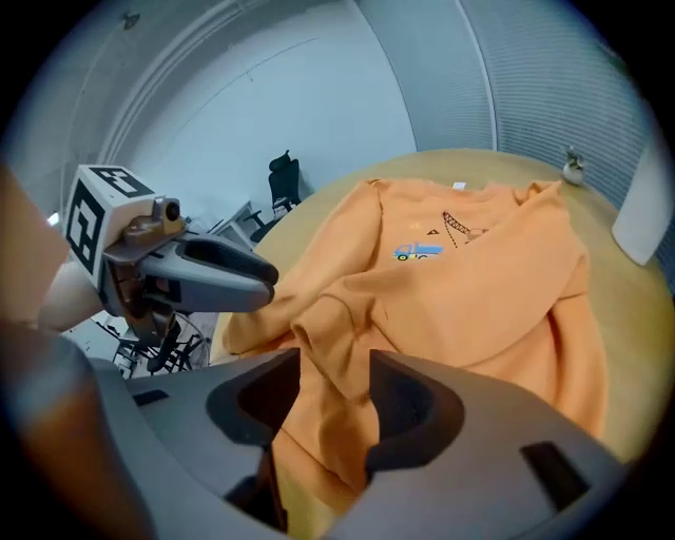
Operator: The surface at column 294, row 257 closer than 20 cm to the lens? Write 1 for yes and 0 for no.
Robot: 0
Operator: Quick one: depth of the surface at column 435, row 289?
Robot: 14.4 cm
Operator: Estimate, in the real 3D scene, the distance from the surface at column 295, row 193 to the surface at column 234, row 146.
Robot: 108.6 cm
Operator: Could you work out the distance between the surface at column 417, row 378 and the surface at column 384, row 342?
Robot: 8.7 cm
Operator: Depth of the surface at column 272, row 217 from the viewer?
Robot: 214.6 cm
